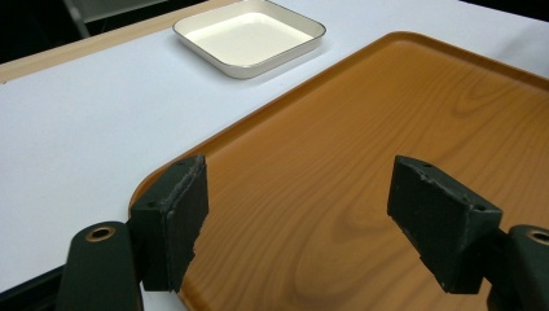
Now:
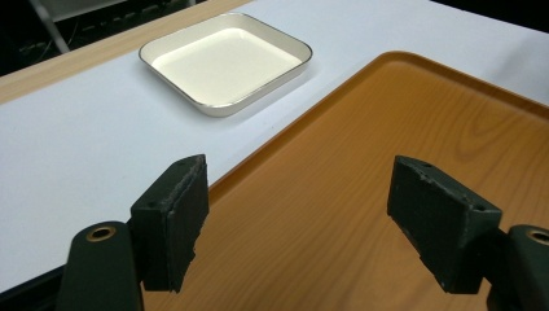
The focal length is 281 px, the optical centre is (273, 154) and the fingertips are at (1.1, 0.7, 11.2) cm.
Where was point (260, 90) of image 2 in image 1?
[278, 57]
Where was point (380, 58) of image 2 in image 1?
[387, 37]
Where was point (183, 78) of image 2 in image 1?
[210, 48]
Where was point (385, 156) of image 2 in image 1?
[385, 113]
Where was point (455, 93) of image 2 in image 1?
[455, 67]
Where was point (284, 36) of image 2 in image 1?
[300, 18]
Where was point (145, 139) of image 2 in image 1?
[178, 93]
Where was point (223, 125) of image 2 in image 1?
[245, 85]
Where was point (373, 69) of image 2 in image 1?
[380, 46]
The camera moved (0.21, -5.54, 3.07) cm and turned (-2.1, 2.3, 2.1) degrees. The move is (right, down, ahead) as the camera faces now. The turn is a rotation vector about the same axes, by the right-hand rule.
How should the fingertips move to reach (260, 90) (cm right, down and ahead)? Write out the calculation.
In image 1: (278, 57)
Lens distortion: small
Without the rotation = (278, 57) rotated by (2.1, -2.3, -2.1) degrees = (263, 45)
Shift in y = 45 - 90 = -45 px
Pixels from centre = 45 - 154 = -109 px
Depth = (focal length · move down - pixels from centre · move ahead) / shift = (281 · (-5.54) - (-109) · 3.07) / (-45) = (-1556.74 - (-334.63)) / (-45) = -1222.11 / (-45) = 27.2 cm
Right of the camera = (x - centre x) · depth / focal length = (260 - 273) · 27.2 / 281 = -1.3 cm
Down from the camera = (y - centre y) · depth / focal length = (90 - 154) · 27.2 / 281 = -6.2 cm
Offset = (right, down, depth) - fingertips = (-1.3, -6.2, 27.2) - (1.1, 0.7, 11.2) = (-2.4, -6.9, 16.0) cm
Would the fingertips close on that exact spot? no
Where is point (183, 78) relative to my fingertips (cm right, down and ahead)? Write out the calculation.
In image 1: (210, 48)
Lens distortion: small
Without the rotation = (210, 48) rotated by (2.1, -2.3, -2.1) degrees = (193, 38)
Shift in y = 38 - 78 = -40 px
Pixels from centre = 38 - 154 = -116 px
Depth = (focal length · move down - pixels from centre · move ahead) / shift = (281 · (-5.54) - (-116) · 3.07) / (-40) = (-1556.74 - (-356.12)) / (-40) = -1200.62 / (-40) = 30.0 cm
Right of the camera = (x - centre x) · depth / focal length = (183 - 273) · 30.0 / 281 = -9.6 cm
Down from the camera = (y - centre y) · depth / focal length = (78 - 154) · 30.0 / 281 = -8.1 cm
Offset = (right, down, depth) - fingertips = (-9.6, -8.1, 30.0) - (1.1, 0.7, 11.2) = (-10.7, -8.8, 18.8) cm
Would the fingertips close on that exact spot? no
